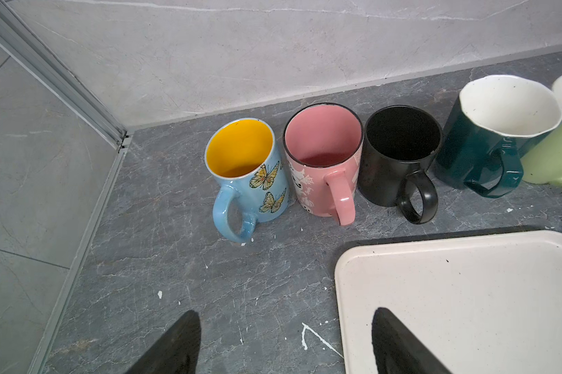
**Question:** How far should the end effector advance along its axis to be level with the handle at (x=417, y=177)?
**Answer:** Around 16.4 centimetres forward.

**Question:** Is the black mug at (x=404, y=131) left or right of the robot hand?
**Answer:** right

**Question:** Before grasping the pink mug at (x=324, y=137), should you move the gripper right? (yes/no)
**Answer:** yes

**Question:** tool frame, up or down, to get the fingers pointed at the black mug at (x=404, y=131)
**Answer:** It's up in the gripper's frame.

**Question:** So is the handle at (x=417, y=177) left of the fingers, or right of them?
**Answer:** I'd say right.

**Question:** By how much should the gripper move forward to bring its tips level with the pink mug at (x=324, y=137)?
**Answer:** 23.0 centimetres forward.

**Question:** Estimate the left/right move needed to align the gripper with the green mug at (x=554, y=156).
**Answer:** Something like 29.8 centimetres to the right.

